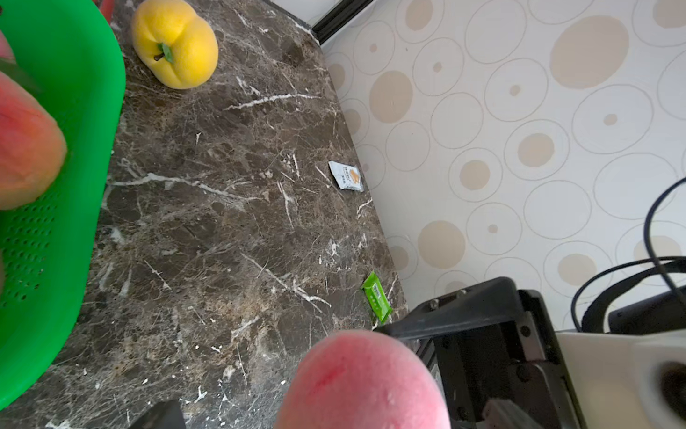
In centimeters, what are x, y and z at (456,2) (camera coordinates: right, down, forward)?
(22.7, -39.8, 67.2)

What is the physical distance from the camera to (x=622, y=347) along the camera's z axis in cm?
15.3

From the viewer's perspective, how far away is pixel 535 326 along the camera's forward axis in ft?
0.587

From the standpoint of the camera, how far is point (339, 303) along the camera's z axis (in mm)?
504

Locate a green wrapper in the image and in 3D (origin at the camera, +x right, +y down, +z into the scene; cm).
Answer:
(377, 296), at (6.2, 14.4, 57.5)

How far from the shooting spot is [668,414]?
0.391 feet

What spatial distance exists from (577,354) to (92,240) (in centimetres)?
27.6

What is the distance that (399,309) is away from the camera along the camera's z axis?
2.187 ft

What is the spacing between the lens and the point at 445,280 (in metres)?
0.734

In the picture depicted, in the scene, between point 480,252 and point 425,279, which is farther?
point 425,279

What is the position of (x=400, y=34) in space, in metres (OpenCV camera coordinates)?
(0.125, -0.369, 0.728)

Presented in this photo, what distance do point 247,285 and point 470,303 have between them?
0.277 meters

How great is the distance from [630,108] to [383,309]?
0.533m

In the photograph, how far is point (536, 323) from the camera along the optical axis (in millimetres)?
180

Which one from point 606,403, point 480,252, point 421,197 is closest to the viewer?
point 606,403

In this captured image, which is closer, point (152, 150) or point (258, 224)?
point (152, 150)

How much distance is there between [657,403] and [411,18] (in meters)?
0.752

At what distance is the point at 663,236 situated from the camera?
1.831ft
